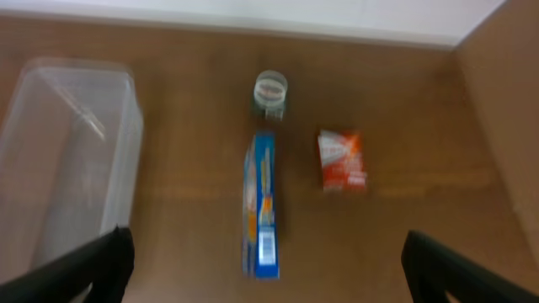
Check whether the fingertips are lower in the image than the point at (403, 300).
No

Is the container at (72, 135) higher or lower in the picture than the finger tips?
Higher

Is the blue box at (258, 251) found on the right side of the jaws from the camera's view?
No

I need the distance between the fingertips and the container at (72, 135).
About 443 millimetres

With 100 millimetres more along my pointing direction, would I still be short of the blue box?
Yes

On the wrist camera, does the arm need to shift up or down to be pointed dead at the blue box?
Down

